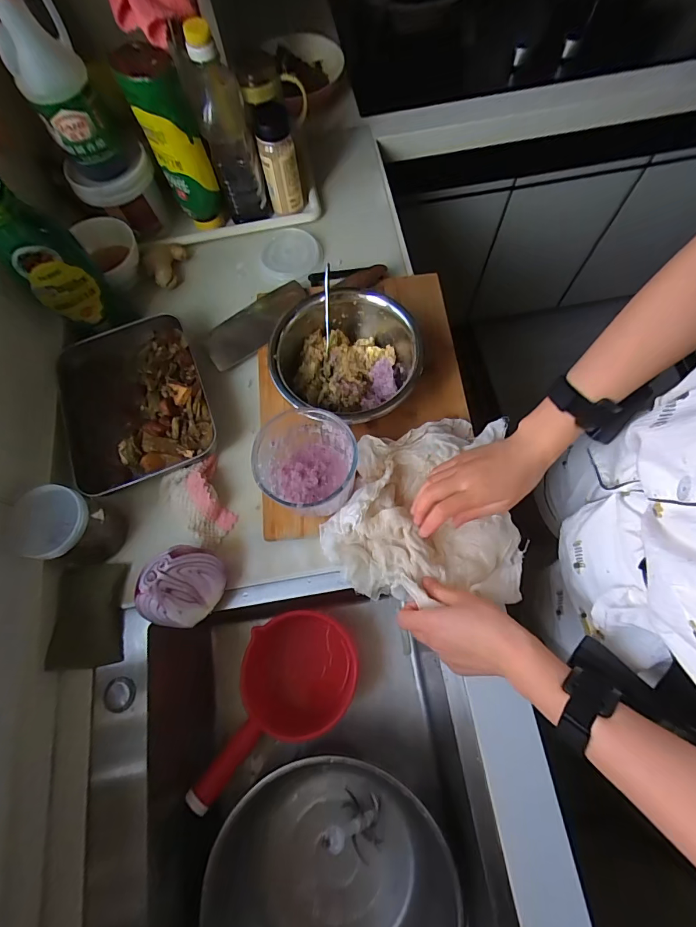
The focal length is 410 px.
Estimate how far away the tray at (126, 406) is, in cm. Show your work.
Opposite edges: (103, 332), (154, 477)
Actual size ≈ 22.6 cm
Apparent size = sqrt((154 - 103)^2 + (477 - 332)^2) = 154 px
Depth = focal length * actual size / apparent size = 410 * 22.6 / 154 = 60.2 cm
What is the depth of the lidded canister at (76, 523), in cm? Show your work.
Opposite edges: (10, 523), (128, 528)
Actual size ≈ 14.8 cm
Apparent size = sqrt((128 - 10)^2 + (528 - 523)^2) = 118 px
Depth = focal length * actual size / apparent size = 410 * 14.8 / 118 = 51.4 cm
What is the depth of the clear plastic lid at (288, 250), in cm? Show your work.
Opposite edges: (261, 255), (323, 254)
Actual size ≈ 10.8 cm
Apparent size = sqrt((323 - 261)^2 + (255 - 254)^2) = 62 px
Depth = focal length * actual size / apparent size = 410 * 10.8 / 62 = 71.4 cm
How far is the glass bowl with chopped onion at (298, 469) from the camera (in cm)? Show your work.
Opposite edges: (304, 408), (304, 515)
Actual size ≈ 13.0 cm
Apparent size = 515 - 408 = 107 px
Depth = focal length * actual size / apparent size = 410 * 13.0 / 107 = 49.8 cm
